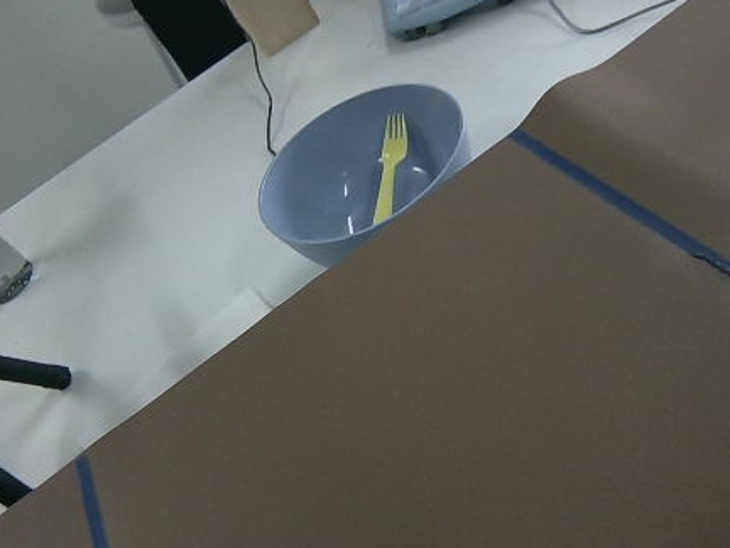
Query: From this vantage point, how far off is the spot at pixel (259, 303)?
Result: I'd say 75.4 cm.
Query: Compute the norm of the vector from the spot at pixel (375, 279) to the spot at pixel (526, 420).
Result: Roughly 16.6 cm in a straight line.
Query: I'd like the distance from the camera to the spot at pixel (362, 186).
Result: Maybe 72.9 cm.
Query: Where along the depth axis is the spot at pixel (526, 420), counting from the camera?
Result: The camera is 42.5 cm from the spot at pixel (526, 420).
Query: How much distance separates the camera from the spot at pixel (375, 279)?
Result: 55.0 cm.
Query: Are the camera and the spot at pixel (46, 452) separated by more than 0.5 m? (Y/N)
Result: Y
